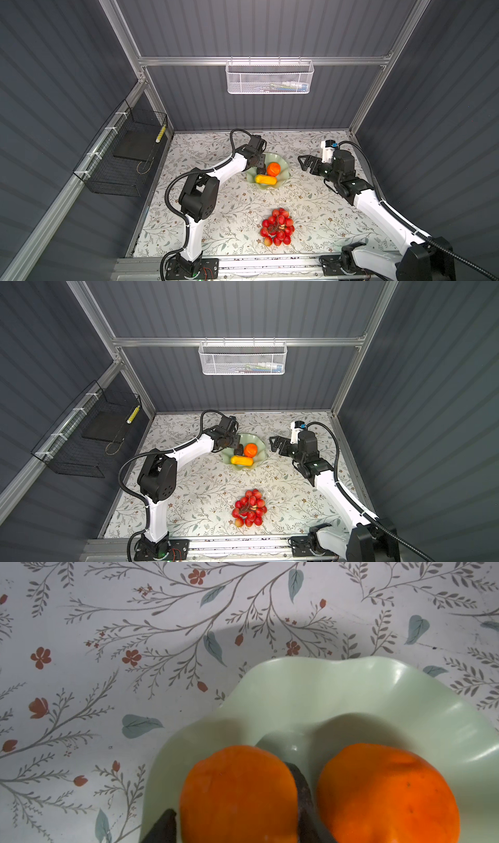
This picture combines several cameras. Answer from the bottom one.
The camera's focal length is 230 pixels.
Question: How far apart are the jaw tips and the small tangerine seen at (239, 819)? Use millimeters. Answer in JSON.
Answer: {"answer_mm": 11}

